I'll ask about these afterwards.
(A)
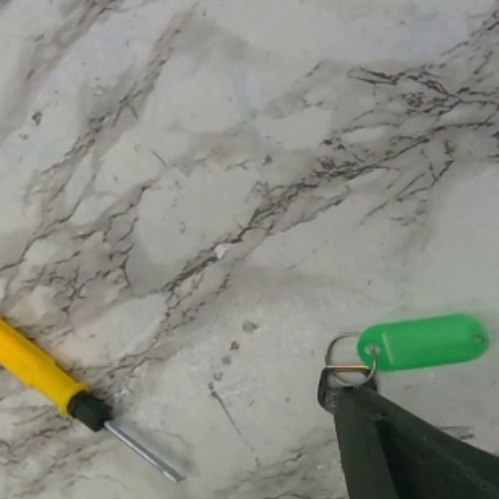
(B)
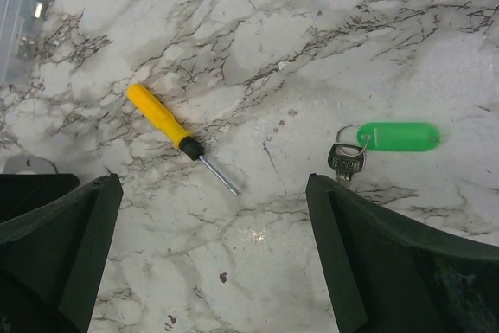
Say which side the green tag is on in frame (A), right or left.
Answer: Right
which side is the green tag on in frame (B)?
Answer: Right
